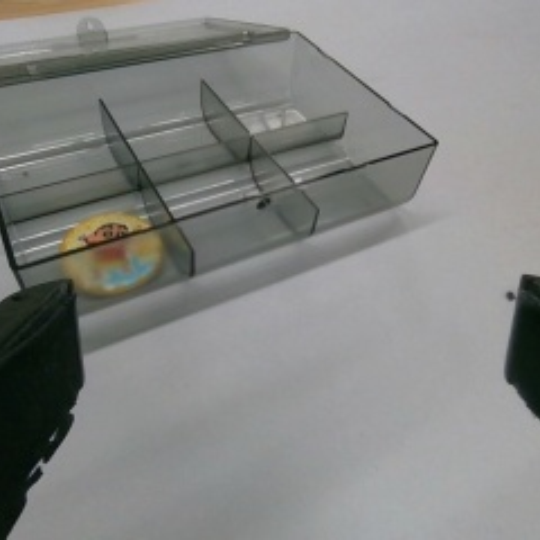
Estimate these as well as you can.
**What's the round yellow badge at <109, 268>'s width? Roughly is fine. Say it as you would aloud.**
thirty-six millimetres

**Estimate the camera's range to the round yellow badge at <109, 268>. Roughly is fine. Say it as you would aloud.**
one hundred eighty-two millimetres

